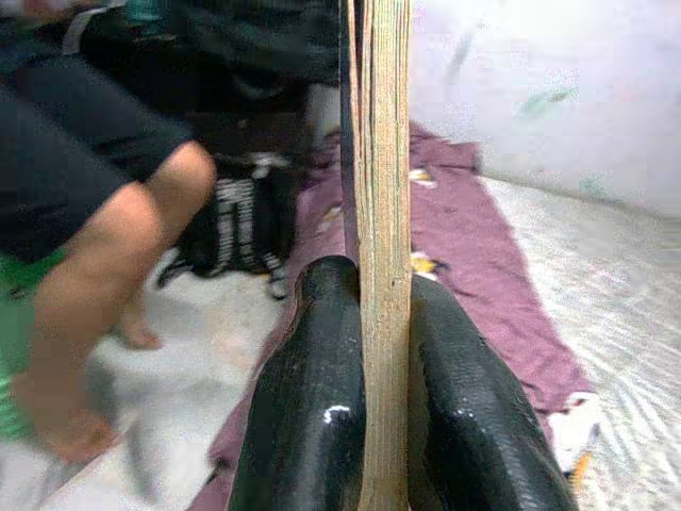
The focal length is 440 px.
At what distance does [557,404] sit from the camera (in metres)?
0.601

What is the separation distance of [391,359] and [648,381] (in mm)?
879

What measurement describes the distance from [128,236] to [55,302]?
0.474ft

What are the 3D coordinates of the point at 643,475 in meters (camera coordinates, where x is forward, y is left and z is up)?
(0.577, -0.406, -0.300)

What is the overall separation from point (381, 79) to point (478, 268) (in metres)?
0.876

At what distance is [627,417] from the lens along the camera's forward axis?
2.174 ft

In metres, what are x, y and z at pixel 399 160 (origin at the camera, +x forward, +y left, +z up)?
(0.080, -0.011, 0.017)

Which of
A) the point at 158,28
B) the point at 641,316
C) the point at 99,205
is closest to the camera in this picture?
the point at 99,205

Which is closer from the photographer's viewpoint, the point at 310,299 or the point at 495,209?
the point at 310,299

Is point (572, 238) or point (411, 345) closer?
point (411, 345)

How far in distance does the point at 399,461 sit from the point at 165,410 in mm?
1000

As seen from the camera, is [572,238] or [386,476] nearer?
[386,476]

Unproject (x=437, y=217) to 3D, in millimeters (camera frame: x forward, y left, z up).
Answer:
(1071, -237, 89)

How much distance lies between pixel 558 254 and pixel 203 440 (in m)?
0.955

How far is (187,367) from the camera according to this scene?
1.045m

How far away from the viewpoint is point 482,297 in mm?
814

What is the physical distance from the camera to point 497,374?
0.206 ft

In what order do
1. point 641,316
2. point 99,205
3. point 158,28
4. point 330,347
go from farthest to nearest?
point 158,28 → point 641,316 → point 99,205 → point 330,347

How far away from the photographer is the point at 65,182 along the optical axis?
57.1 centimetres

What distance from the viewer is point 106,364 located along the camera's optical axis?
39.39 inches

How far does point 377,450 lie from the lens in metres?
0.075

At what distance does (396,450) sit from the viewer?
0.246 feet

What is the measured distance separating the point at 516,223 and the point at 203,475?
1.008 m
